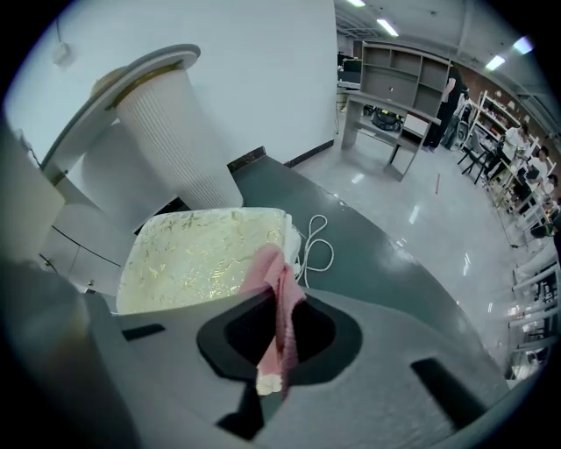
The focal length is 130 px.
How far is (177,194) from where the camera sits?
1.668 feet

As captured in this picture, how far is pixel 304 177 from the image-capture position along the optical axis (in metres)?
0.87

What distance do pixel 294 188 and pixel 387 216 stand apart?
858 mm

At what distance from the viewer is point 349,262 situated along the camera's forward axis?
0.53 m

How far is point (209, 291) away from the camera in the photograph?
0.14m

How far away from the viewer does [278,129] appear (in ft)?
3.35

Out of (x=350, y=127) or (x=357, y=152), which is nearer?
(x=350, y=127)

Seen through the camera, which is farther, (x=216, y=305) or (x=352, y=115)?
(x=352, y=115)

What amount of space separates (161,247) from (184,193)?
1.349 ft

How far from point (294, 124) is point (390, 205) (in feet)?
3.85

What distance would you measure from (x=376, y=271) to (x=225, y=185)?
2.628 ft

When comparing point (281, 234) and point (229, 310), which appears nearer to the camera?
point (229, 310)

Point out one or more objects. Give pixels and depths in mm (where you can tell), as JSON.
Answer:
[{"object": "white ribbed column", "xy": [175, 131], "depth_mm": 308}, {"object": "thin white cord", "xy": [317, 250]}, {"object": "soft pink cloth", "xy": [278, 285]}]

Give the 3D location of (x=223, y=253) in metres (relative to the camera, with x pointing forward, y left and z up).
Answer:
(0.161, 0.078, -0.042)

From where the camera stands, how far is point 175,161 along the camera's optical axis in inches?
14.59

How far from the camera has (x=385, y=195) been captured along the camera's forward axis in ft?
3.53

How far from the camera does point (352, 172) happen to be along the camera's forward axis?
130.0 centimetres

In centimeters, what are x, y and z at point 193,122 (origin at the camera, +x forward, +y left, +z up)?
(33.8, 30.7, 34.0)
